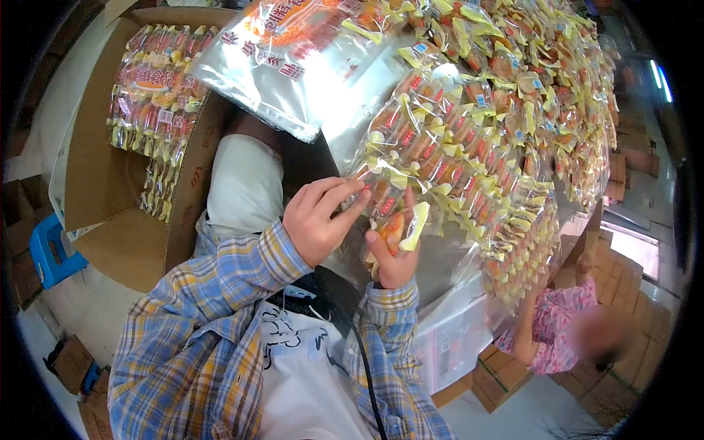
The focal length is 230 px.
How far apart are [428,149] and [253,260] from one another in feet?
0.975

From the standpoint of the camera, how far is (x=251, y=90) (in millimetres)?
278

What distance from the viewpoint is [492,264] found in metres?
0.454

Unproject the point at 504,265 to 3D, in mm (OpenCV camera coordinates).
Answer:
(382, 115, 443)

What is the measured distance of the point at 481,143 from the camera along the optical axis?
1.112ft

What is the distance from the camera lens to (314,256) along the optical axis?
10.86 inches

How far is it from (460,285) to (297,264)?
0.397 meters

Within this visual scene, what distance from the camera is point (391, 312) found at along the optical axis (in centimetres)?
31.7

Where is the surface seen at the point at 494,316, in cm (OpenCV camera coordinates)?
(51.7, 34.6, 61.4)

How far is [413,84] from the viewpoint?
27.8 centimetres

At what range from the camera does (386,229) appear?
0.286 meters

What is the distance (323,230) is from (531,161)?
23.26 inches

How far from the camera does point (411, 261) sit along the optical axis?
31.6 centimetres

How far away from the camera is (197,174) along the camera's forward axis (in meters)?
0.371

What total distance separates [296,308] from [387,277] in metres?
0.179

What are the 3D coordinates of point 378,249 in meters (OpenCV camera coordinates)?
(0.040, 0.041, 0.287)
